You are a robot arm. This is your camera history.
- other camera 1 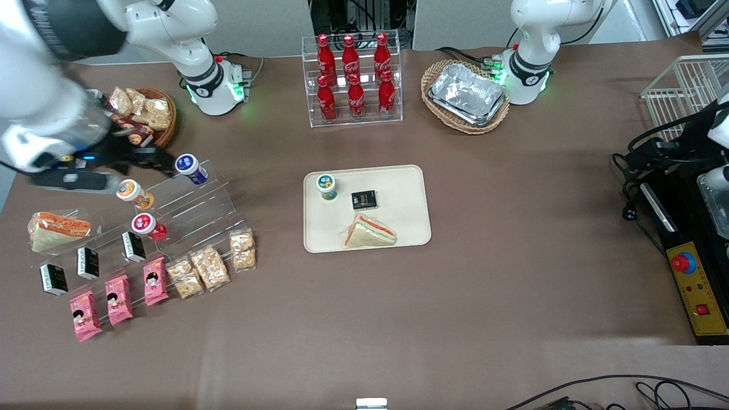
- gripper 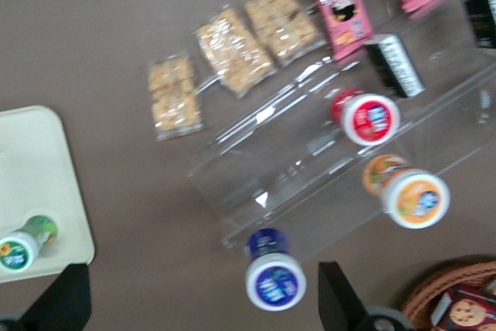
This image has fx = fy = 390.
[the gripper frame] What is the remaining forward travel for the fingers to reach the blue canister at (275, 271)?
0.210 m
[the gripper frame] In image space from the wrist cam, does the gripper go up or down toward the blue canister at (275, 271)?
down
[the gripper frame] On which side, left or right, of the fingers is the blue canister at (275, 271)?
right
